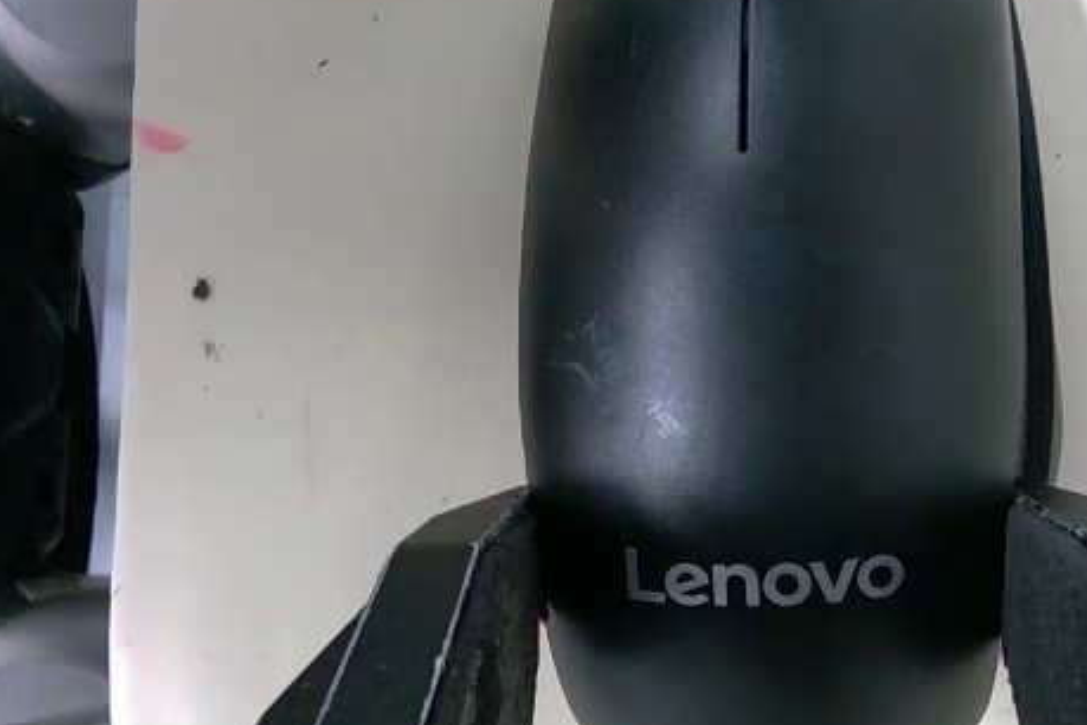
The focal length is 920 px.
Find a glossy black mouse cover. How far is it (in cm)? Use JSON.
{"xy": [773, 233], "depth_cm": 8.6}
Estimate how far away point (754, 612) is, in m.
0.09
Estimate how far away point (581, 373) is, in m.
0.09
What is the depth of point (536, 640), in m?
0.09
